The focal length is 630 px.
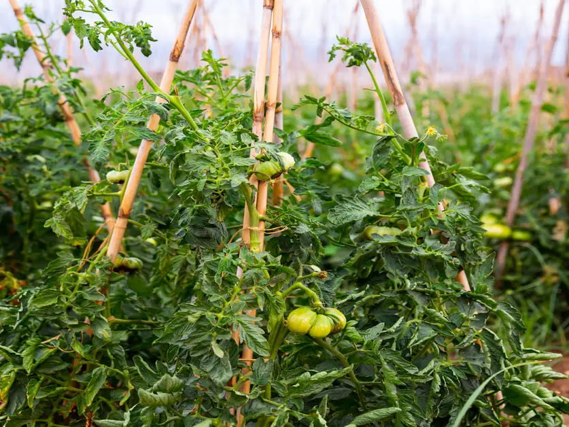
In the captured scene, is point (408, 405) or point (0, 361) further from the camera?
point (0, 361)

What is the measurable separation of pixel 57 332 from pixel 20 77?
7.36 meters

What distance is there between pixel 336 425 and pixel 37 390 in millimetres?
668

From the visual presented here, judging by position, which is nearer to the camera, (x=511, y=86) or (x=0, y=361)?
(x=0, y=361)

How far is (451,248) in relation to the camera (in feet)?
4.64

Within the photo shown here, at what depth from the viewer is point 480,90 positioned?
939cm

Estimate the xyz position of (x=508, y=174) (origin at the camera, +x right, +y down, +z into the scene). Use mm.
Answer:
(1169, -204, 3221)

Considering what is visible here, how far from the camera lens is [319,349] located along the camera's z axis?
1.41m

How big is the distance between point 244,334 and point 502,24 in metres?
4.32

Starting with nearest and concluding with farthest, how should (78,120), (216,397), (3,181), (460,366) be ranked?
(216,397), (460,366), (3,181), (78,120)

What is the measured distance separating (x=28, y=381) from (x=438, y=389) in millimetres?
913

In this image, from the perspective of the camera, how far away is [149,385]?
137 cm

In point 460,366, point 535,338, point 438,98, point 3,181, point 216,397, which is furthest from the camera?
point 438,98

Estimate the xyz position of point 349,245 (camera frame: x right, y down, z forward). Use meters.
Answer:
(0.16, 0.08, 1.55)

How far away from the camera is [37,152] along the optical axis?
7.17ft

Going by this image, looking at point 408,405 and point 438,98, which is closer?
point 408,405

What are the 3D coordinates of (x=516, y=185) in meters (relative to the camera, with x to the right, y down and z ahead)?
(1.07, -0.13, 2.85)

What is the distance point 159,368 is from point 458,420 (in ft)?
2.09

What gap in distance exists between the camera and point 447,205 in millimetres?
1577

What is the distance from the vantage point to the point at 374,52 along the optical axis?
61.3 inches

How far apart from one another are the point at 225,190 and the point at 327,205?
1.59ft

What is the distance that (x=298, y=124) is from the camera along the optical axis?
10.2 feet

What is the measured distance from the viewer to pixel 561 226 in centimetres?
289
